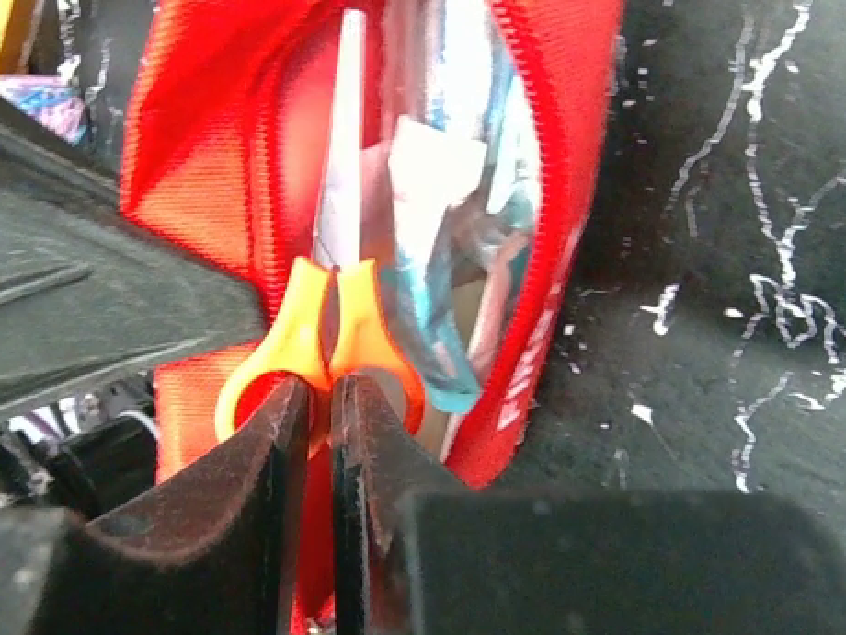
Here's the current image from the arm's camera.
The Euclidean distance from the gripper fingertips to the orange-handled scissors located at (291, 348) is 1.5 centimeters.
